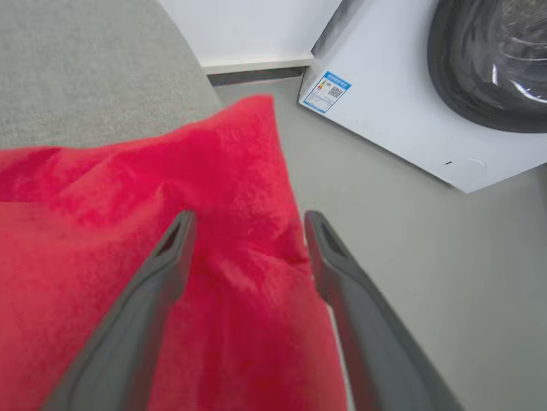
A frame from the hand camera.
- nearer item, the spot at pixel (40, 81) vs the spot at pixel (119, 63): the spot at pixel (40, 81)
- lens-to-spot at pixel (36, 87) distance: 15.4 cm
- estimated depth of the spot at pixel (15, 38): 16.3 cm
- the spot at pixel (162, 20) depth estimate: 26.6 cm
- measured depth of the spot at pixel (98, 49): 19.2 cm
